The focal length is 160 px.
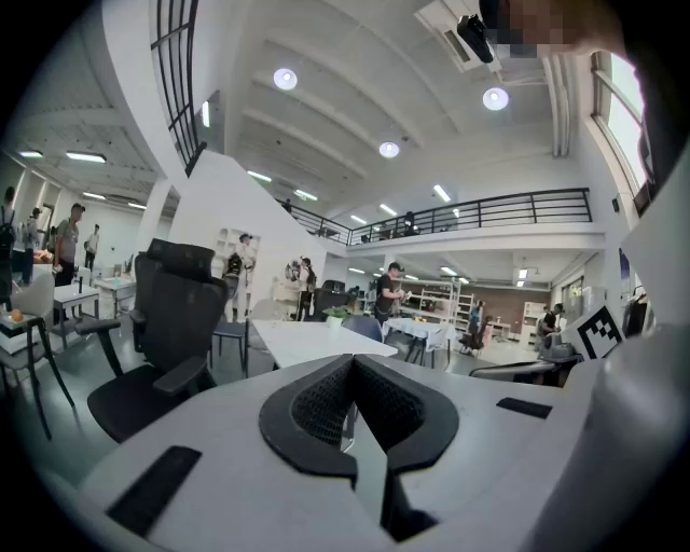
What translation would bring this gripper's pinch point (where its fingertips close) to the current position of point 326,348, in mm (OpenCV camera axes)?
(-119, 319, 669)

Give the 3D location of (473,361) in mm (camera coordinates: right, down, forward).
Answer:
(2750, 1897, 2795)

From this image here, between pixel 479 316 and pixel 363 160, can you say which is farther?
pixel 363 160

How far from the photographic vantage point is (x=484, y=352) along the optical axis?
11.809 feet

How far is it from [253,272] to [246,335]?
2.415m

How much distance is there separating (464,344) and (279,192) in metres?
9.126

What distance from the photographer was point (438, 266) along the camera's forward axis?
5278mm

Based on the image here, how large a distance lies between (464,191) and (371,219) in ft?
18.219

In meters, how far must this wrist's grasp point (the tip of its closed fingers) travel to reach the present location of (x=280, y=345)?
0.721

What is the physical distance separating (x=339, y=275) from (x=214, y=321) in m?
6.612

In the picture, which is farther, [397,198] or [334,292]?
[397,198]

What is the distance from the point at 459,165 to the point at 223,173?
6.191 m

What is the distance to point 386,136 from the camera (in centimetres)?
432.6

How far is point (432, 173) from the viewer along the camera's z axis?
4.301 m

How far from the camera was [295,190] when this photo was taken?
731.0cm

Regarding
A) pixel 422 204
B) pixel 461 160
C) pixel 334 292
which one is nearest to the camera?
pixel 334 292

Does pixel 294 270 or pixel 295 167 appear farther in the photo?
pixel 295 167

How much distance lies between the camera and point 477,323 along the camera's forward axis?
4761 millimetres

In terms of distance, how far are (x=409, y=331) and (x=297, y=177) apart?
25.623ft

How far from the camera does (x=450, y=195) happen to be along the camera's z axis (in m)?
5.532

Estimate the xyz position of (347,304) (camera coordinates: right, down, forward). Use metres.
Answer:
(-0.005, 0.404, 2.211)

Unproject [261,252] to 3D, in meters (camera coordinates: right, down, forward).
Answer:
(-1.987, -0.516, 3.463)

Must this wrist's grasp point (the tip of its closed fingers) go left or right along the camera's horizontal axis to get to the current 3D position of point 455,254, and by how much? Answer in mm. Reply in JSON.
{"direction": "right", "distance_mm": 2825}

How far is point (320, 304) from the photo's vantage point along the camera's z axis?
6.864 feet

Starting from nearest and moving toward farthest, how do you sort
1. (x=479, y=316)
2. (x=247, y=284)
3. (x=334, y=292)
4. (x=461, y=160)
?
(x=334, y=292) < (x=247, y=284) < (x=461, y=160) < (x=479, y=316)

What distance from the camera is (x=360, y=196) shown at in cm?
659.5

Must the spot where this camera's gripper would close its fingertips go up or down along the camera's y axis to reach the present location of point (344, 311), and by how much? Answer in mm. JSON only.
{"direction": "down", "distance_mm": 215}
